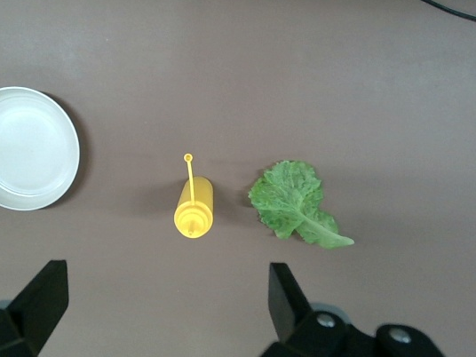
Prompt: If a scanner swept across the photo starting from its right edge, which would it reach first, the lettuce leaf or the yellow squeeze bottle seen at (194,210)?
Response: The lettuce leaf

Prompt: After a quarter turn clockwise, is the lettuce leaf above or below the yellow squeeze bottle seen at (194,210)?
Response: Below

